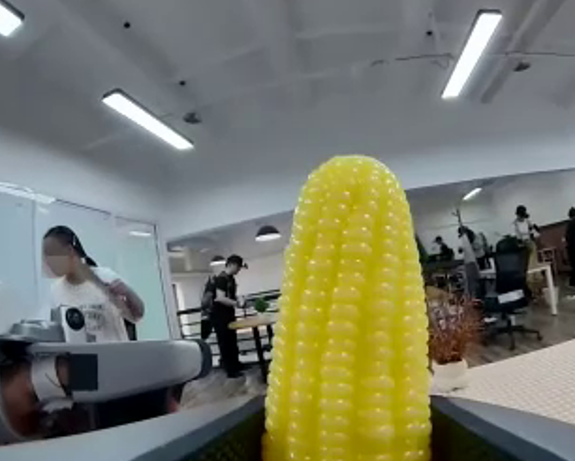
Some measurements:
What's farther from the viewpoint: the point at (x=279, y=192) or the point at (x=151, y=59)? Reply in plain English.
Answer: Of the point at (x=279, y=192) and the point at (x=151, y=59), the camera is farther from the point at (x=279, y=192).
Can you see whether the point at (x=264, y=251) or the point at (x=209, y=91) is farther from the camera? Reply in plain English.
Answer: As for the point at (x=264, y=251) and the point at (x=209, y=91), the farther away is the point at (x=264, y=251).
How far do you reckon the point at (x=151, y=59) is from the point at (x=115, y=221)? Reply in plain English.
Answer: Taking depth into account, the point at (x=151, y=59) and the point at (x=115, y=221) are 1.97m apart.
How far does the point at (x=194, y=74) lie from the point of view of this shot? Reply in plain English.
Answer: The depth of the point at (x=194, y=74) is 3.27m.
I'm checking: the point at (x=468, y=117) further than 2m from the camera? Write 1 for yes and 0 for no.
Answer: 1
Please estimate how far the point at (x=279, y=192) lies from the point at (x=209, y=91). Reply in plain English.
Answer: The actual distance between the point at (x=279, y=192) and the point at (x=209, y=91) is close to 1.67m.
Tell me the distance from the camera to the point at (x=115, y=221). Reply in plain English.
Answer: The scene depth at the point at (x=115, y=221) is 3.56m.
